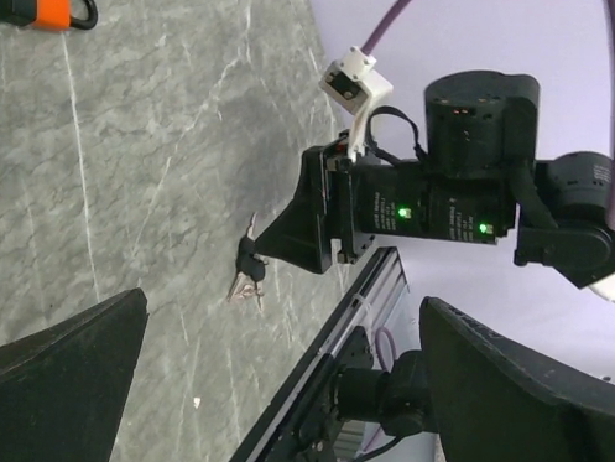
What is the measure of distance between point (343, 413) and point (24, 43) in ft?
1.60

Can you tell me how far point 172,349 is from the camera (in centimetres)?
39.1

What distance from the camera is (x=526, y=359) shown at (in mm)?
94

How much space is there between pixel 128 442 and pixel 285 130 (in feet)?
1.20

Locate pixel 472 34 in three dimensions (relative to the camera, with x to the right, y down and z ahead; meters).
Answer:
(0.208, -0.249, 0.621)

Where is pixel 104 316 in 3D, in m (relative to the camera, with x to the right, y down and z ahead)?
(-0.050, 0.021, 0.118)

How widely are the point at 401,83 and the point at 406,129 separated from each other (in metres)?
0.06

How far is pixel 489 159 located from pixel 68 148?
279mm

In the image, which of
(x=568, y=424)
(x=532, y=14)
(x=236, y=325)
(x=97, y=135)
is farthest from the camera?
(x=532, y=14)

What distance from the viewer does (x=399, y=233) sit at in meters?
0.37

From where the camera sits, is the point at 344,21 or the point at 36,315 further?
the point at 344,21

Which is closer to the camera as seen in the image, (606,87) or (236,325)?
(236,325)

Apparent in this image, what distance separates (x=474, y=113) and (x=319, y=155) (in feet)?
0.37

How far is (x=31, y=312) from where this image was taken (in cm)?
29.8

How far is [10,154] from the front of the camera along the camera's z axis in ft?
0.97

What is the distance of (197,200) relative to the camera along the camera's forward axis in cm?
43.3

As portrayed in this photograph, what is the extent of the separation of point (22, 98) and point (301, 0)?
0.42 metres

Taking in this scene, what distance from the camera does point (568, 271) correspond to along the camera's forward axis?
1.067 feet

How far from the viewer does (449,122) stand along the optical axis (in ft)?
0.99

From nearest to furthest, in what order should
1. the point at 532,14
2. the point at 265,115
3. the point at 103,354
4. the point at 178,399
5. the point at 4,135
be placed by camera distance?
the point at 103,354 → the point at 4,135 → the point at 178,399 → the point at 265,115 → the point at 532,14

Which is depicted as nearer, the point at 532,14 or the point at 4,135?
the point at 4,135

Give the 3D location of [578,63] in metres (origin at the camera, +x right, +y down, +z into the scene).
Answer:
(0.325, -0.200, 0.587)

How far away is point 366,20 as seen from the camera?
0.67m
